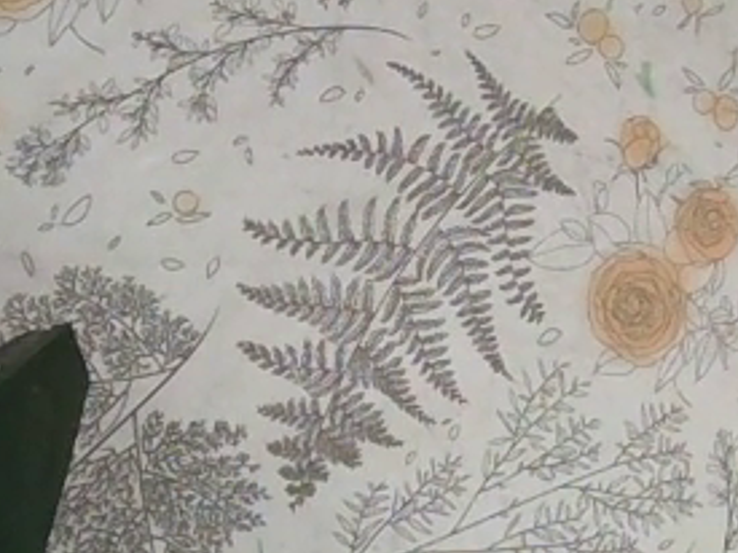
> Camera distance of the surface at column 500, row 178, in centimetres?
Approximately 38.8 cm.
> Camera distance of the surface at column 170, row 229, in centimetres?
Approximately 35.5 cm.
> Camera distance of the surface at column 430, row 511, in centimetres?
Approximately 37.6 cm.
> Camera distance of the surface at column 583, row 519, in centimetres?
Approximately 39.2 cm.
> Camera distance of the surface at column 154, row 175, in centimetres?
Approximately 35.4 cm.
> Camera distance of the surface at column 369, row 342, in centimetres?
Approximately 37.2 cm.
